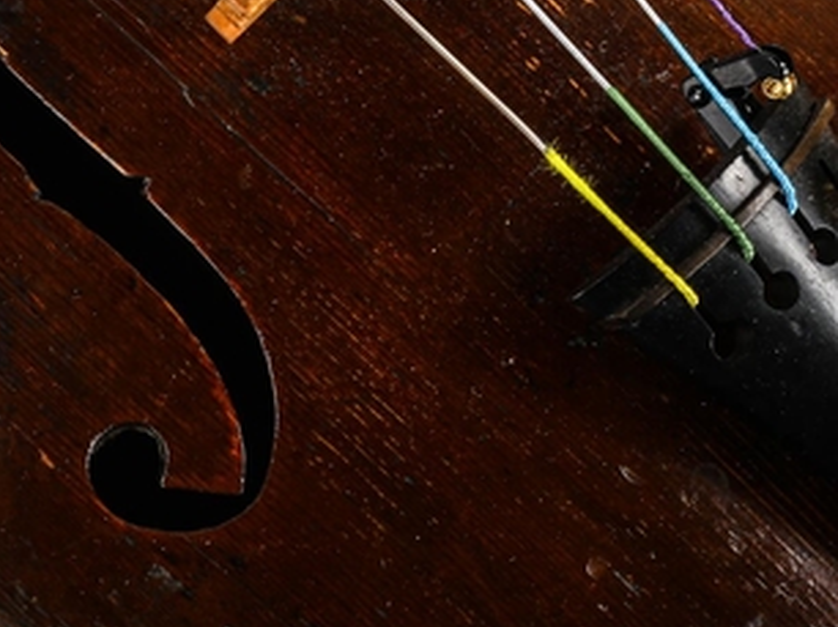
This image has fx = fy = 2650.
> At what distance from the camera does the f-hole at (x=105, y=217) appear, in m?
0.259
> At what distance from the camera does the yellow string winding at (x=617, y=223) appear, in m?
0.254
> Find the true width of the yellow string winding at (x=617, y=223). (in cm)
0.1
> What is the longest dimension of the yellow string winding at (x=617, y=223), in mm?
21
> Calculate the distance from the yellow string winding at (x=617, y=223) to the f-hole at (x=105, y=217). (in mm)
49
